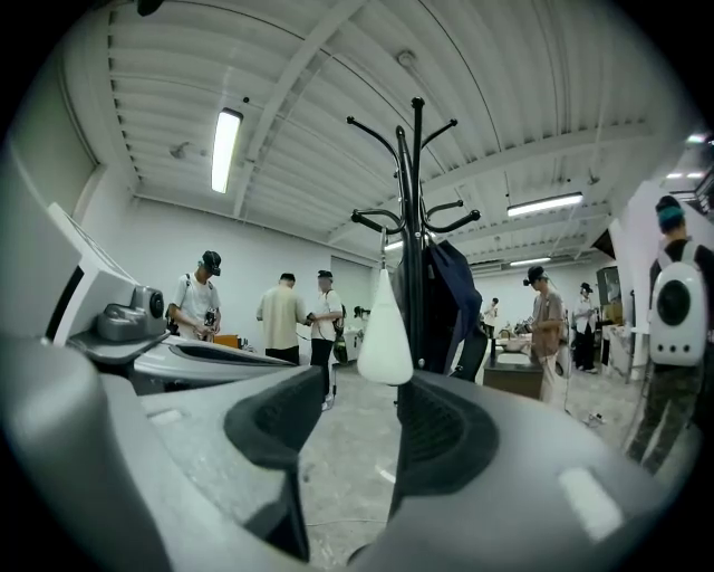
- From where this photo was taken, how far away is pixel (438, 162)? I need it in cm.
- About 165.9 centimeters
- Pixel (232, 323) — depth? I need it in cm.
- About 253.1 centimeters
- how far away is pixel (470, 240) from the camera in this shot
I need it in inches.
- About 127.3 inches
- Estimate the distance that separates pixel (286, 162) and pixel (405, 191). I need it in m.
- About 2.169 meters
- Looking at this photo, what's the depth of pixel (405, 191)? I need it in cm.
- About 35.1 centimeters
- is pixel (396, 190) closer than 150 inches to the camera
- Yes
